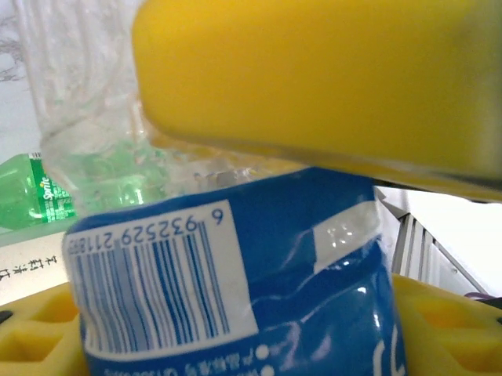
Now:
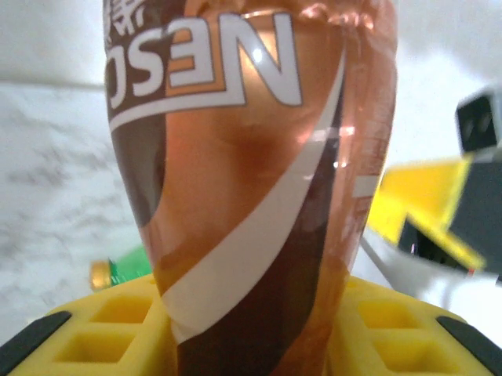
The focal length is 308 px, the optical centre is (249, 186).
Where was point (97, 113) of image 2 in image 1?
out of view
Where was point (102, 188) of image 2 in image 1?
out of view
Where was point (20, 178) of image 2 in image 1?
out of view
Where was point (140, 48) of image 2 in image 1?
out of view
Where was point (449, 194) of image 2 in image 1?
out of view
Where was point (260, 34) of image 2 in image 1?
out of view
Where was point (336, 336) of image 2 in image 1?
on the gripper
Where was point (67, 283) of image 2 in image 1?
out of view
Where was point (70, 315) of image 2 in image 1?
on the gripper
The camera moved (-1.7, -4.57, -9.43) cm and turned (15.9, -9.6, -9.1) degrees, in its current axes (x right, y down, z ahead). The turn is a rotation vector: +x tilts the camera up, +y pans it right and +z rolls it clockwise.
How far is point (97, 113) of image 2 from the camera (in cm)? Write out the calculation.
Match in image 1: out of view, so can't triangulate
Depth by eye ≈ 48.7 cm
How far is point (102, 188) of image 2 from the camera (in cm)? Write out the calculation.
Match in image 1: out of view, so can't triangulate
Depth by eye ≈ 40.8 cm
